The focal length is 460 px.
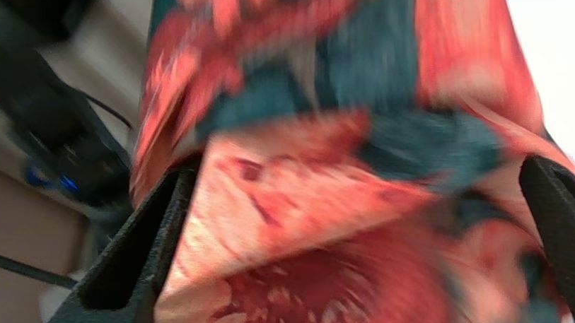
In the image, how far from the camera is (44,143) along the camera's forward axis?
0.49 m

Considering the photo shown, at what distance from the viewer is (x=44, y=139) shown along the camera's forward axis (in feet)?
1.60

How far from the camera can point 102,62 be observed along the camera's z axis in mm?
1280

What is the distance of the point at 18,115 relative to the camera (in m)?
0.46

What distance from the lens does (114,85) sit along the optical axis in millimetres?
1332

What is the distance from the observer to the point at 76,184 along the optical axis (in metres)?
0.53

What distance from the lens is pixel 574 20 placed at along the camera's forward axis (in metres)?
0.49
